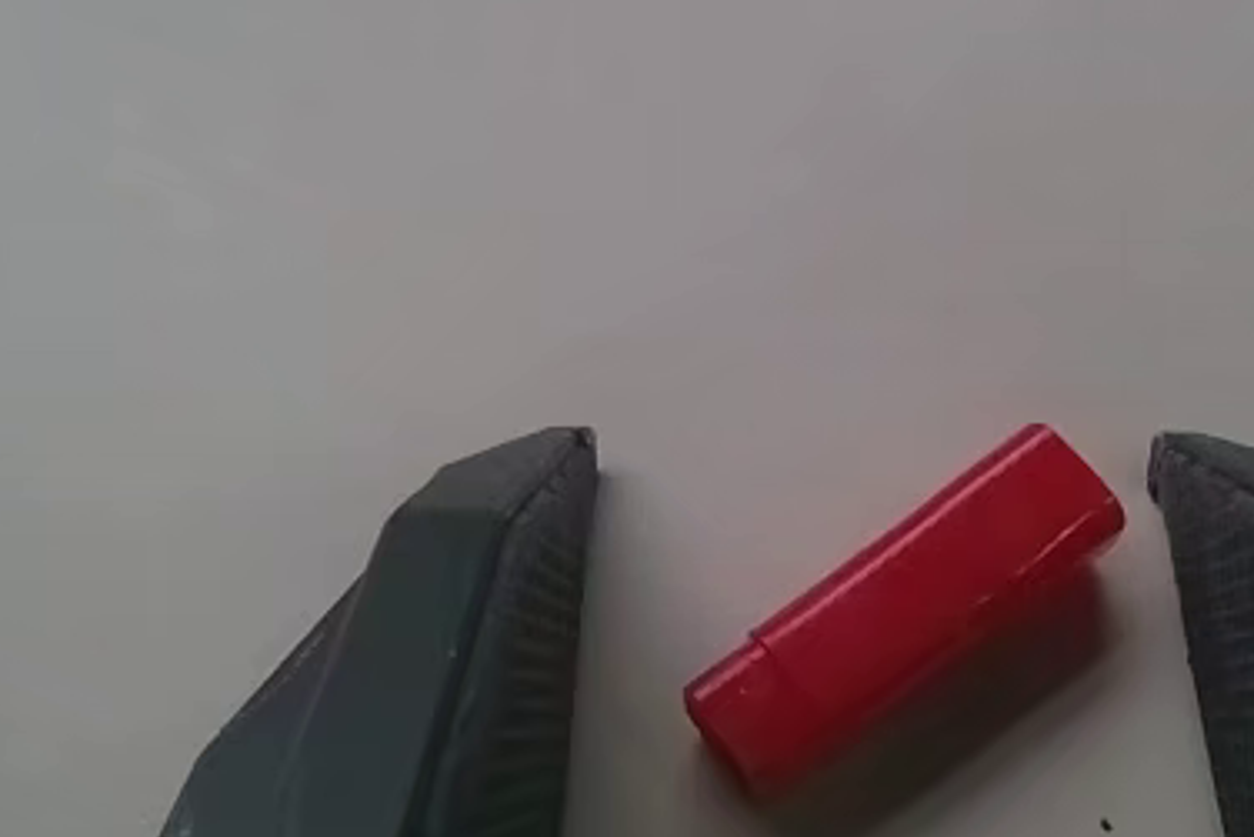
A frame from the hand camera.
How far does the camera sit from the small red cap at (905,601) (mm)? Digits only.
89
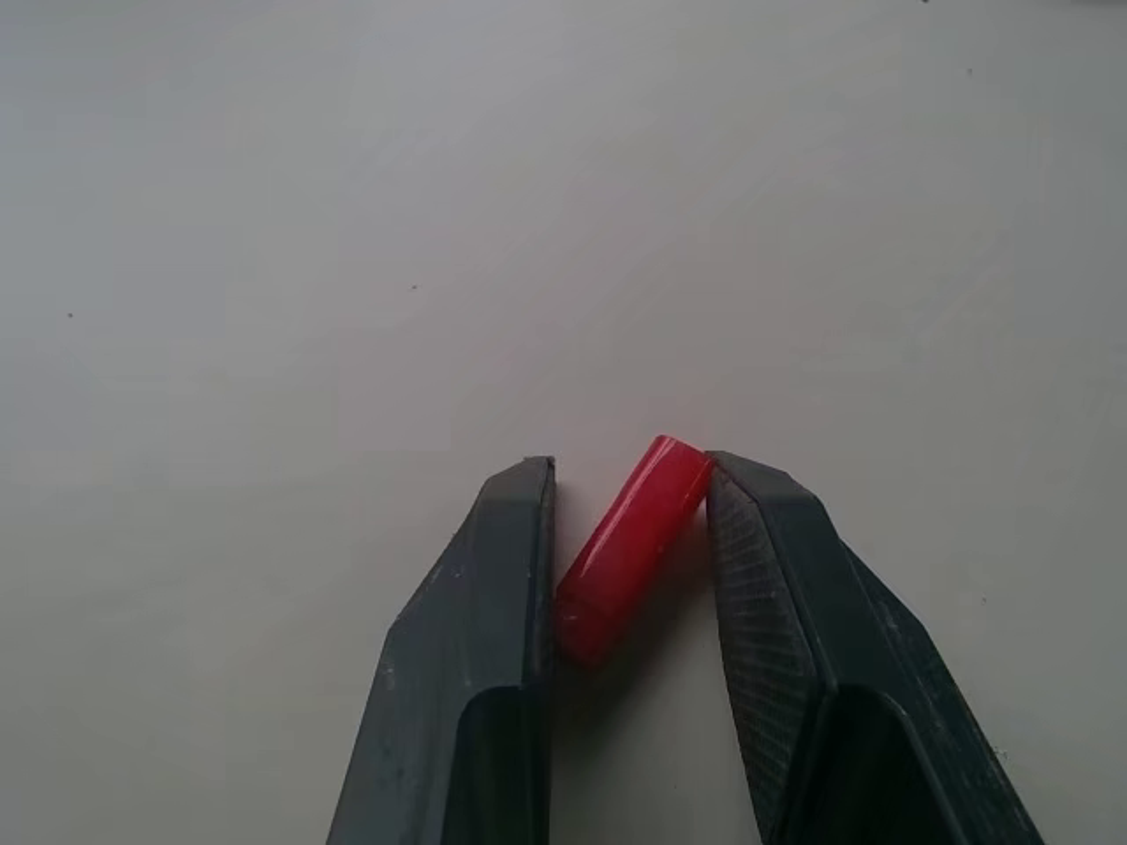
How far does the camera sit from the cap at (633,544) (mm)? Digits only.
89
